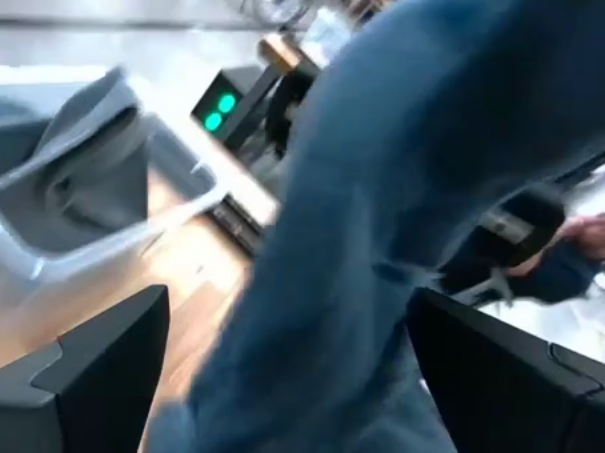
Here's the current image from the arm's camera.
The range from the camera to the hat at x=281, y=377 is 9 cm.
